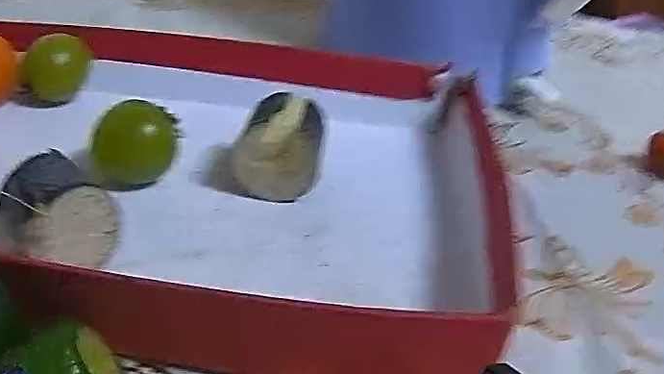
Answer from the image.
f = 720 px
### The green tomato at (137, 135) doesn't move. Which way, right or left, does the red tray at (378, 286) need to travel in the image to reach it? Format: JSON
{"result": "left"}

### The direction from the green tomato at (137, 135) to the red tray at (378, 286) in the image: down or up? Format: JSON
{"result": "down"}

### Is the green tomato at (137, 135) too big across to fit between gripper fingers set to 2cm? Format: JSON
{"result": true}

